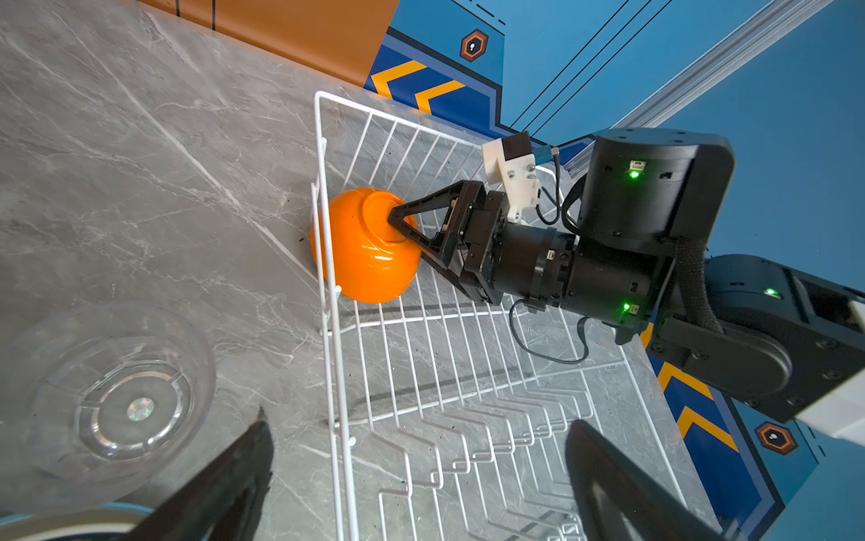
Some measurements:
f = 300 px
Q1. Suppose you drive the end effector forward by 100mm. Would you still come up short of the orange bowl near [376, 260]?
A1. Yes

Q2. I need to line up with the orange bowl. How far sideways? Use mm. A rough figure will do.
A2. 37mm left

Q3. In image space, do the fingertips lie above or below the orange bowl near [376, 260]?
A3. Below

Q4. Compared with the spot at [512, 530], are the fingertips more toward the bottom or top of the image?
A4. Top

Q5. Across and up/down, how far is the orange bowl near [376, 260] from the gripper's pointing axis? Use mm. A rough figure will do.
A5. 37mm left, 30mm down

